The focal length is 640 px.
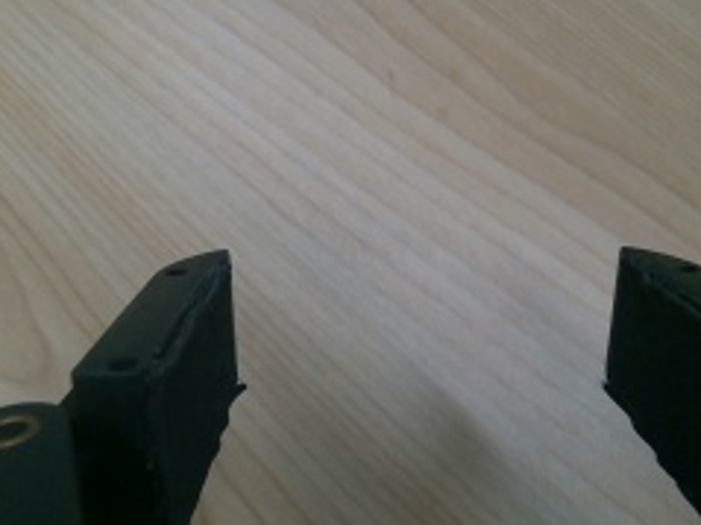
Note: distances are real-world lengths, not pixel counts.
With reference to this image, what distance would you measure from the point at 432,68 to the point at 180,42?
0.208ft

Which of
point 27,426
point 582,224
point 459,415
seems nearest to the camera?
point 27,426

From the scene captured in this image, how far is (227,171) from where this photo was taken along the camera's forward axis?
0.467ft

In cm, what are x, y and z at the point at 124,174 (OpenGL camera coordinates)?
(-4.9, 1.9, -13.8)

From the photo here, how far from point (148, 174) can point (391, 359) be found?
66 millimetres

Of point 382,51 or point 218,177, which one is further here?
point 382,51

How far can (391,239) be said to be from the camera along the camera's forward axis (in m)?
0.142

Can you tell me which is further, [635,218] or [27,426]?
[635,218]

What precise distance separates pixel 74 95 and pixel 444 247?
3.54 inches

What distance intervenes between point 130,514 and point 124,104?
103mm

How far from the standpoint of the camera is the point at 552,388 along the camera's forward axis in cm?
13.4

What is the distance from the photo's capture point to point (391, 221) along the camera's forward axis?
0.472 feet

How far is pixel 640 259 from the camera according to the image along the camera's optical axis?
0.298ft

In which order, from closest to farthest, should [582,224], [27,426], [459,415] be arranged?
1. [27,426]
2. [459,415]
3. [582,224]

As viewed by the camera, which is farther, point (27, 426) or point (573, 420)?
point (573, 420)

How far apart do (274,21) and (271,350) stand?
0.086 meters

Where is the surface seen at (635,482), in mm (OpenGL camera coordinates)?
(58, -45, -129)

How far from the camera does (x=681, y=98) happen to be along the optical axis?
0.173m

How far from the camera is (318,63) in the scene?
0.519ft

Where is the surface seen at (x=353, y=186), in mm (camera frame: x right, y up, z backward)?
(1, 18, -146)

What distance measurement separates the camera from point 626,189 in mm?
158

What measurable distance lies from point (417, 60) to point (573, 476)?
0.347ft

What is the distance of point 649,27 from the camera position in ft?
0.598
